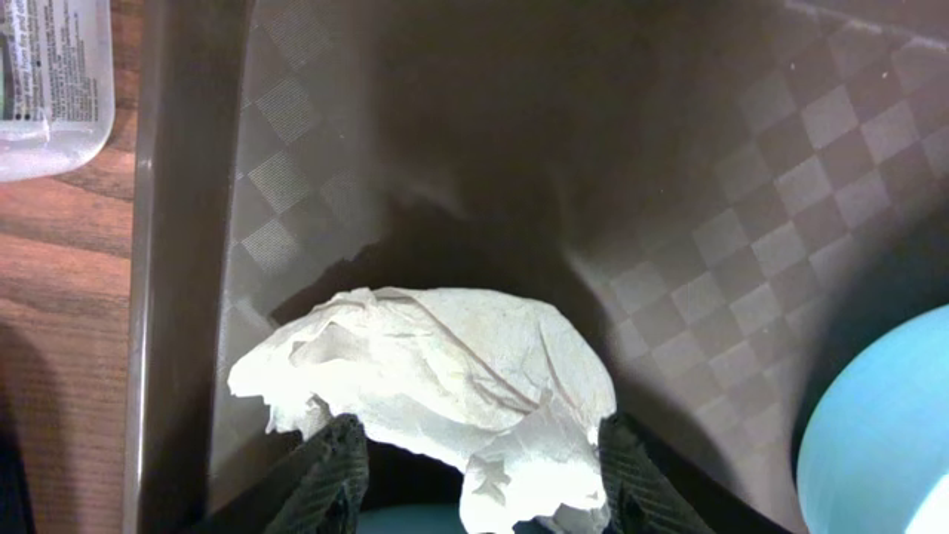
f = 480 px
| TCP lateral offset to the brown serving tray at pixel (697,163) (cm) | 5.8 to the right |
| TCP lateral offset to the crumpled white napkin at pixel (444,370) (cm) | 0.6 to the left |
| Hand cam up/down from the tool axis for the brown serving tray at pixel (697,163) | up |
| the brown serving tray at pixel (697,163) forward separation from the jaw tips along the approach axis (cm) | 5.3 |
